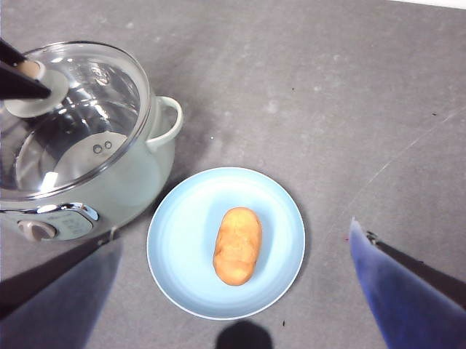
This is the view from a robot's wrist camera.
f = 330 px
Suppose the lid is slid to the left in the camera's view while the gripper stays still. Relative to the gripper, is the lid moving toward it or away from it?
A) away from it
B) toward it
A) away from it
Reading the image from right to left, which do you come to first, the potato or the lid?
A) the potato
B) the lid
A) the potato
